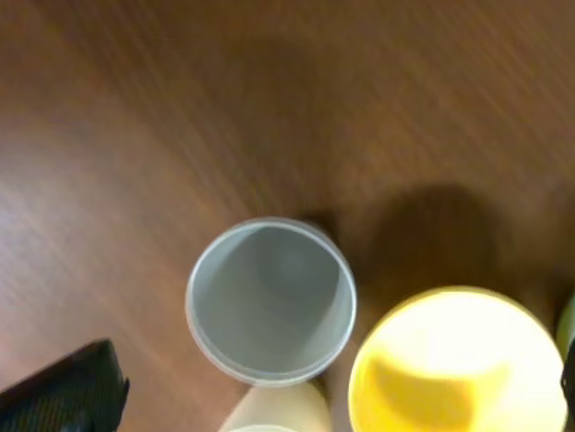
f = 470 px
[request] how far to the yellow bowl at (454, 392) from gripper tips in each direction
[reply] Right 0.07 meters, then down 0.17 meters, then forward 0.15 meters
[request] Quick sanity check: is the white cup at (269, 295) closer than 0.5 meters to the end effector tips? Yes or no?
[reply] Yes
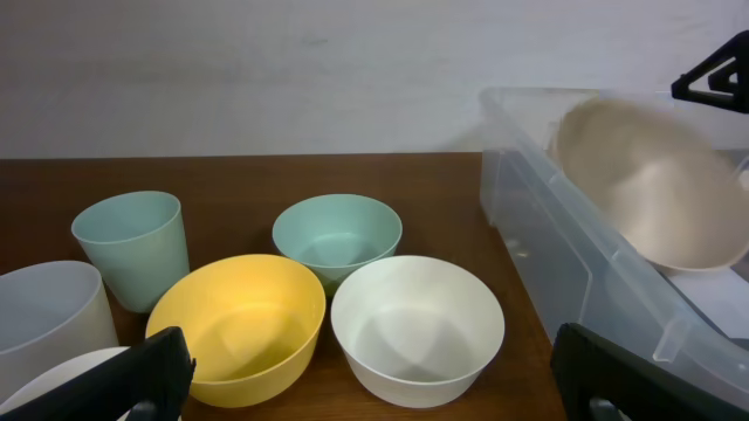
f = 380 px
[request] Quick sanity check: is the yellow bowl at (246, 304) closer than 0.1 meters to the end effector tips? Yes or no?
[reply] No
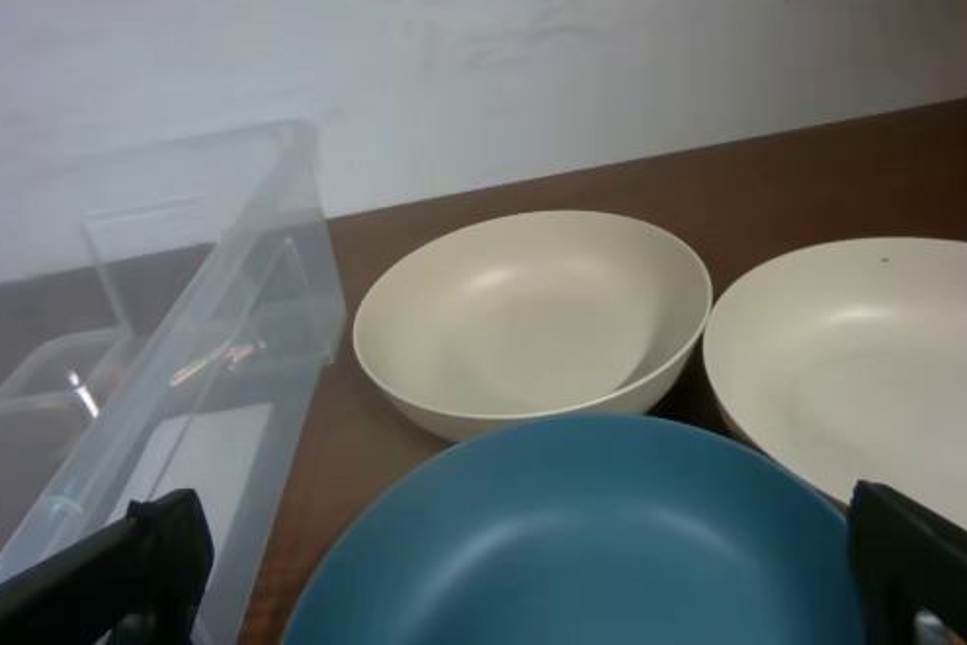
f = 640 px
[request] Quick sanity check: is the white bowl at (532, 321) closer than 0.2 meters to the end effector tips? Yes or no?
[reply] No
